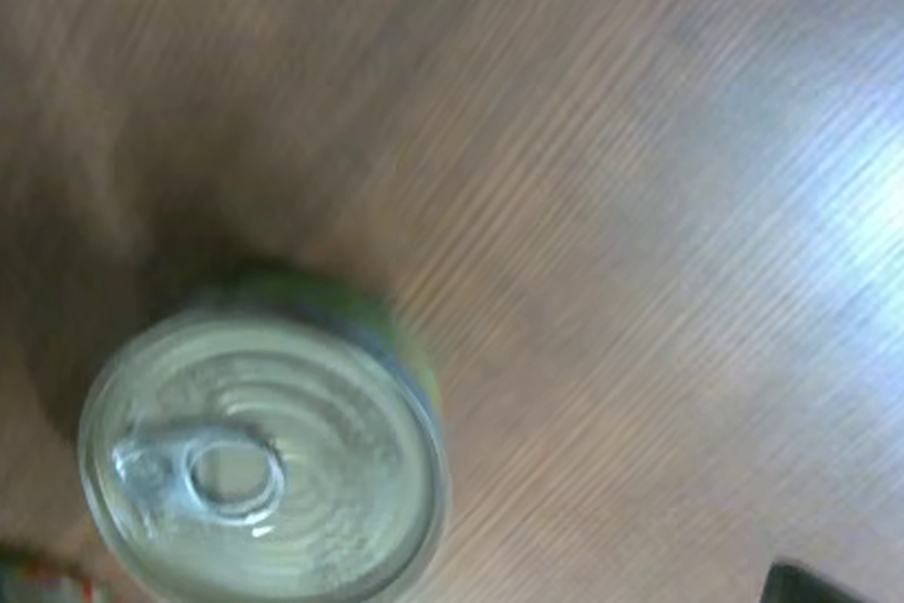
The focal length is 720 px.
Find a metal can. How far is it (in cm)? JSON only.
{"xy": [260, 447], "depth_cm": 14.3}
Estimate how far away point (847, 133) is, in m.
0.14
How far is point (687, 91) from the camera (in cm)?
14.0
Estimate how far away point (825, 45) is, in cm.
13.4
